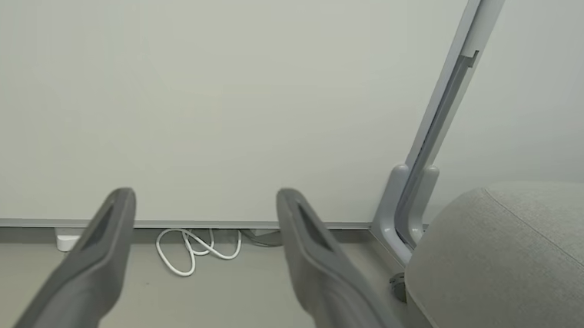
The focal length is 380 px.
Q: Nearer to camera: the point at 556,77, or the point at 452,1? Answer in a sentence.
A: Of the point at 556,77 and the point at 452,1, the camera is closer to the point at 452,1.
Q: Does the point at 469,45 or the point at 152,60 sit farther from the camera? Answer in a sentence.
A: When the point at 469,45 and the point at 152,60 are compared by camera distance, the farther is the point at 469,45.
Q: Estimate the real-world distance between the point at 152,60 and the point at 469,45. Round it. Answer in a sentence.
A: The Euclidean distance from the point at 152,60 to the point at 469,45 measures 62 cm.
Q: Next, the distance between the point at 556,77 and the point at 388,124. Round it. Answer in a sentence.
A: A string stretched from the point at 556,77 to the point at 388,124 would measure 38 cm.
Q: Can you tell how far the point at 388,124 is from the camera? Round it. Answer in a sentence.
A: The distance between the lens and the point at 388,124 is 85 cm.
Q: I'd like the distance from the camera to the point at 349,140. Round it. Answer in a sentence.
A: Seen from the camera, the point at 349,140 lies at a depth of 84 cm.
